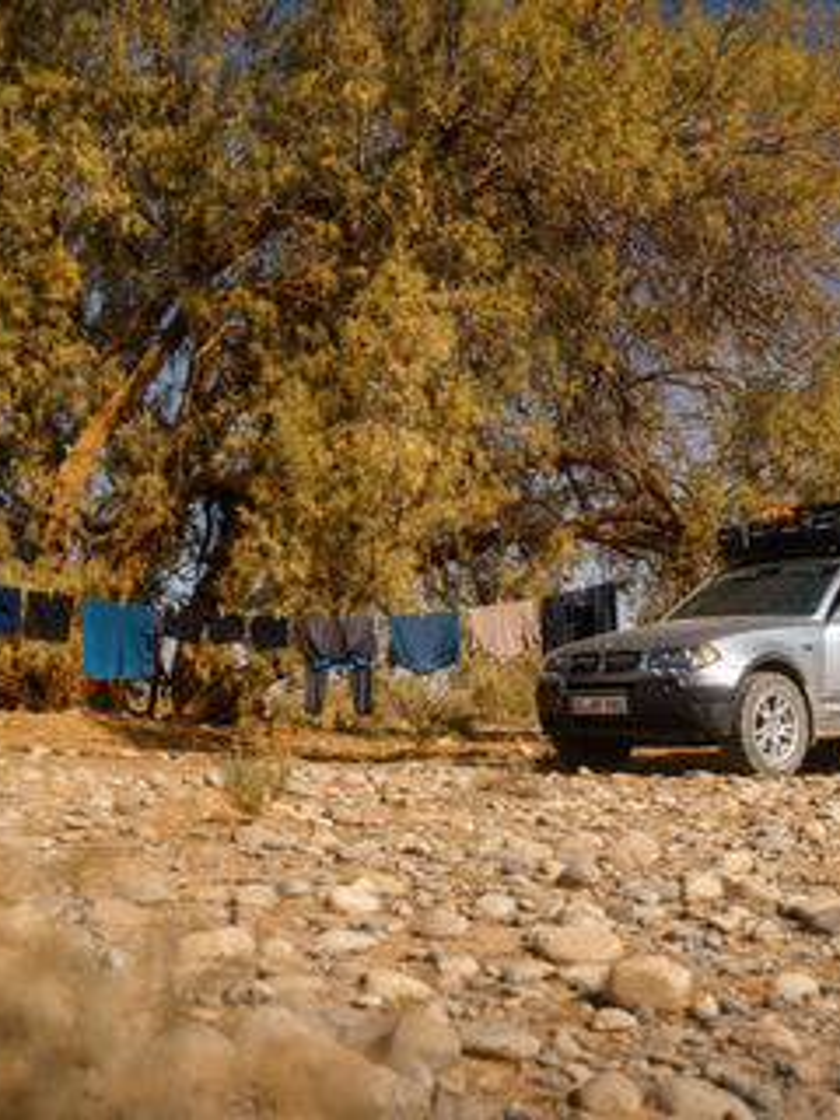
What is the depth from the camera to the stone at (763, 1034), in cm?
303.5
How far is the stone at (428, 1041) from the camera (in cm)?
284.0
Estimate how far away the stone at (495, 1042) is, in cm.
297.7
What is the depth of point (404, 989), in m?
3.357
